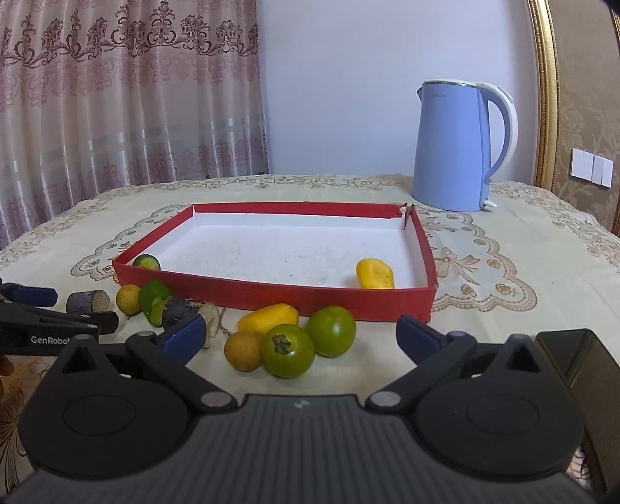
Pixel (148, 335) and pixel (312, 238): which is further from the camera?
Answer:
Pixel (312, 238).
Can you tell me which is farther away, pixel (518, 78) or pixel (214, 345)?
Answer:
Pixel (518, 78).
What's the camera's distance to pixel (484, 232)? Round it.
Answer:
0.36 metres.
